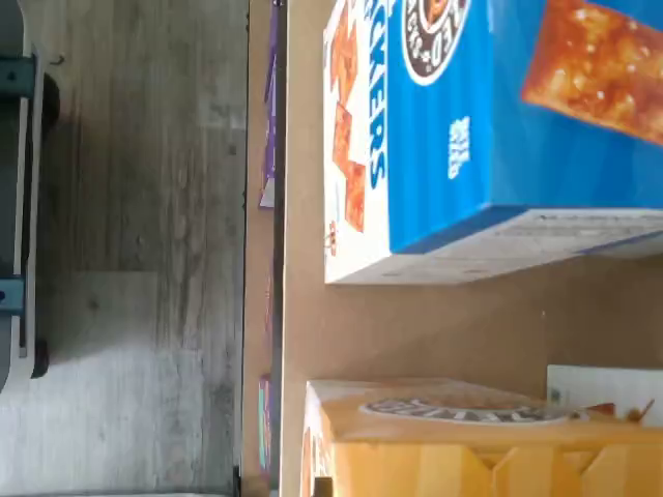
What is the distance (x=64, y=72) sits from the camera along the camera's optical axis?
102.0 centimetres

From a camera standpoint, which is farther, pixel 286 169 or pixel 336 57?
pixel 286 169

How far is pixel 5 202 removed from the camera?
2.219 feet

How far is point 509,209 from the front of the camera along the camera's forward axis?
0.426 feet

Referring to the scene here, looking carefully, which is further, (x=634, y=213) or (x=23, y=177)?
(x=23, y=177)

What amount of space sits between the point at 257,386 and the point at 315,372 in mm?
653

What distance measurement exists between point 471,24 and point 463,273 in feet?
0.470

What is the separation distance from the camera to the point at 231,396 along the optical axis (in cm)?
100.2

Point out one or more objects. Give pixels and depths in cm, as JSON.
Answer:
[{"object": "tan board", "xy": [415, 321], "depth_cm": 33.3}]

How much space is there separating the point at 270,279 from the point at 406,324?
0.582 meters

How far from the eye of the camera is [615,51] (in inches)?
4.98

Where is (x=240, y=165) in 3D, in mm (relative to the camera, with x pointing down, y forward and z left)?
(-160, 1055, 168)

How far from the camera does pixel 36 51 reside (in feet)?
2.364

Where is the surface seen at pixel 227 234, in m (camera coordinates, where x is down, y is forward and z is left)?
(-0.042, 1.036, 0.188)

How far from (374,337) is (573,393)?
0.102m

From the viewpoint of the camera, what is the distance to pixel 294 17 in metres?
0.345

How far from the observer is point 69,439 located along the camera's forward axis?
949mm

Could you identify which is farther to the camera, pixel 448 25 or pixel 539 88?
pixel 448 25
